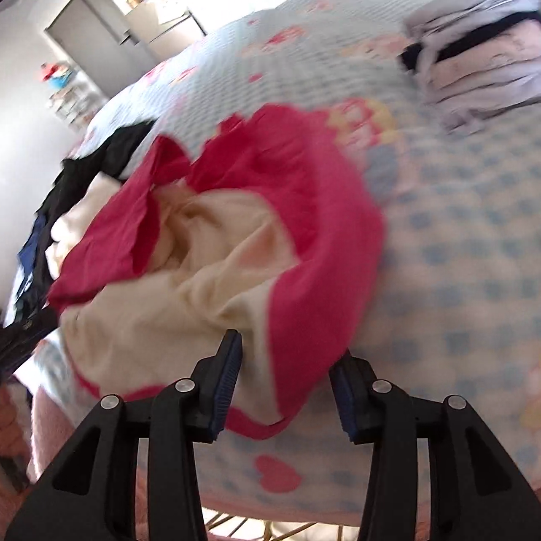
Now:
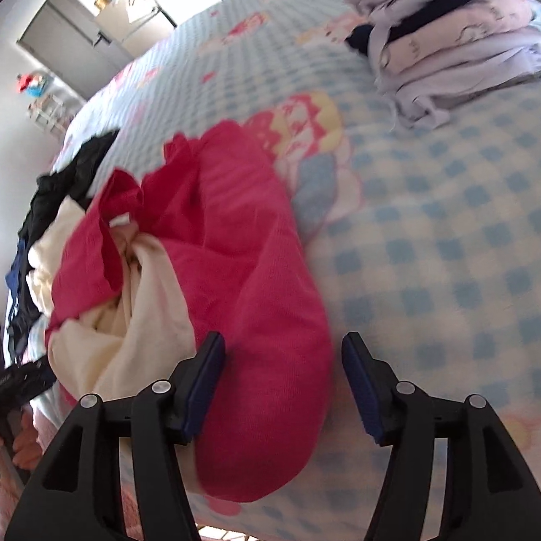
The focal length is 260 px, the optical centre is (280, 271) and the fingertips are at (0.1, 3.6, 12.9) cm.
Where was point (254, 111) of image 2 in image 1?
[309, 109]
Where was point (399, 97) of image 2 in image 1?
[440, 108]
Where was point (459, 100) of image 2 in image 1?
[489, 114]
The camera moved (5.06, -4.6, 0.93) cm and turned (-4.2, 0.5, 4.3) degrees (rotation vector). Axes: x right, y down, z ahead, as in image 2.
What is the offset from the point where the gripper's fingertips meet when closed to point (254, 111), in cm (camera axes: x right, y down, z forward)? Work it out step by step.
Match in image 1: (309, 109)
Lens distortion: too large to triangulate
Estimated depth ~ 26.2 cm
Right of the camera ~ -3.1 cm
Down from the camera ~ -18.8 cm
Offset = (right, down, depth) - fingertips = (-3.1, -18.8, 26.2) - (0.1, 3.6, 12.9) = (-3.2, -22.4, 13.3) cm
Is that point where the fingertips would close? no
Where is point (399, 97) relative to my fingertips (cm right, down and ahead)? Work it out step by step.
Match in image 1: (440, 108)
Lens distortion: too large to triangulate
Estimated depth ~ 16.9 cm
Right of the camera ~ 10.2 cm
Down from the camera ~ -15.0 cm
Offset = (right, down, depth) - fingertips = (10.2, -15.0, 16.9) - (0.1, 3.6, 12.9) = (10.1, -18.6, 4.0) cm
Is that point where the fingertips would close? no
